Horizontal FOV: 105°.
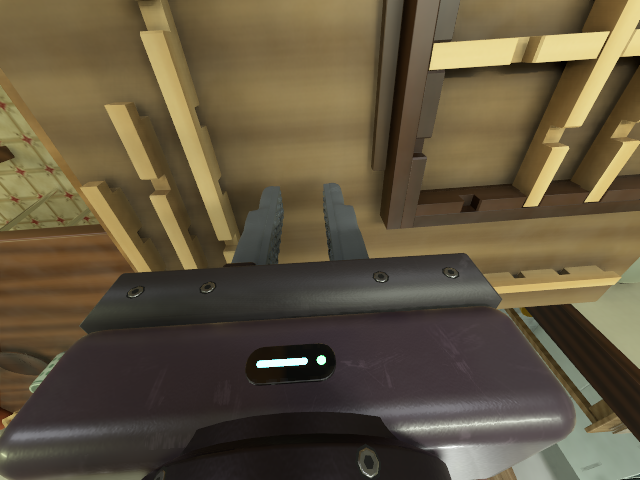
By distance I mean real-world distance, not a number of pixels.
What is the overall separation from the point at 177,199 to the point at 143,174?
1.23 inches

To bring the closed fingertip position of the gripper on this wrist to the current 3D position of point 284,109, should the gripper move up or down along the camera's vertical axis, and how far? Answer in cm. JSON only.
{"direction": "up", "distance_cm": 6.3}

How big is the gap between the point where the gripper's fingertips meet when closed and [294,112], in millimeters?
63

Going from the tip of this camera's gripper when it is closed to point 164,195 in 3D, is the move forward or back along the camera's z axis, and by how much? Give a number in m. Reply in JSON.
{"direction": "forward", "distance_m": 0.023}

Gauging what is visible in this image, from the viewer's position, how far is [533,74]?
165 millimetres

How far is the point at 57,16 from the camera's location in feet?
0.450

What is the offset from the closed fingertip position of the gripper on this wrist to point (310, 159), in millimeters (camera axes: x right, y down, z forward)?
(4, -36, 31)

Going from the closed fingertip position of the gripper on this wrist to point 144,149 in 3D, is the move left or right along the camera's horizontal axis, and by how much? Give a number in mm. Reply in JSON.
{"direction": "left", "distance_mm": 104}

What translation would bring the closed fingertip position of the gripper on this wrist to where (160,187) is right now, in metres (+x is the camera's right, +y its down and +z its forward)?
(-0.111, -0.013, 0.029)

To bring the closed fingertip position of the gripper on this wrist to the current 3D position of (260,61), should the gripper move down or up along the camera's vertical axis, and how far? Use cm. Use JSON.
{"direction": "up", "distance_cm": 8.4}

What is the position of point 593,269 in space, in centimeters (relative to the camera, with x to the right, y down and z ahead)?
(30.7, 3.3, 27.8)

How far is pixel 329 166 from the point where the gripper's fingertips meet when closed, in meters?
0.051

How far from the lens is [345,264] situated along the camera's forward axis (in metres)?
0.078

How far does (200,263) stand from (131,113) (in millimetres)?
130

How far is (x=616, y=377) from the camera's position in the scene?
0.832 metres

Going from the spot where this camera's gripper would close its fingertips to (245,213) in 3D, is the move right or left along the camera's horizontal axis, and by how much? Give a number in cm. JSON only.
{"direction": "left", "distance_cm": 5.5}

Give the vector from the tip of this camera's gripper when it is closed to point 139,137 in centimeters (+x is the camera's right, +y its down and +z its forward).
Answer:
(-10.4, -3.9, -0.3)

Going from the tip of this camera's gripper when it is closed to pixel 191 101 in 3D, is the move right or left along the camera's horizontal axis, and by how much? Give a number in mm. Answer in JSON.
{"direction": "left", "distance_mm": 69}

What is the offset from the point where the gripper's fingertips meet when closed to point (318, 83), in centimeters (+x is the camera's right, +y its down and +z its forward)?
(1.0, -7.6, 0.1)
